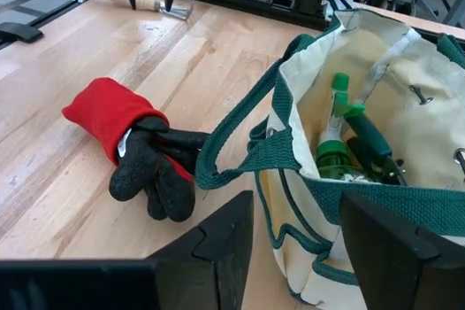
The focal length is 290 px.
> How much more must the gripper move forward for its fingers to be level with the green spray bottle at pixel (338,136) in millimetres?
138 mm
> Which side of the fingers is the green spray bottle at pixel (338,136) on, and how far over in millimetres?
right by 50 mm
